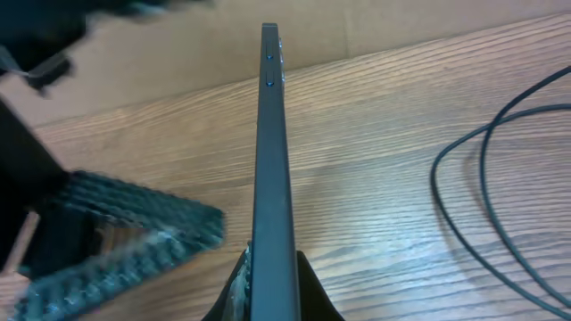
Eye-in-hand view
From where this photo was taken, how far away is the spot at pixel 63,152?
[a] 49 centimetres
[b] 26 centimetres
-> a
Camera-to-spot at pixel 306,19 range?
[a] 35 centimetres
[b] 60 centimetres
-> a
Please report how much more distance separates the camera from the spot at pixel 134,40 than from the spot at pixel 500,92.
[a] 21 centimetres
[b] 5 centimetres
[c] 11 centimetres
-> b
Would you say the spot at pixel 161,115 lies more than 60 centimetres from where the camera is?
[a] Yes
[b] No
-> b
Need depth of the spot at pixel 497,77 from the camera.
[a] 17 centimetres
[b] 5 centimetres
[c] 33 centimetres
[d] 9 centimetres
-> c
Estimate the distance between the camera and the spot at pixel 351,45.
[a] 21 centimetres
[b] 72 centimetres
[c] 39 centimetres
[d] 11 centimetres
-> c
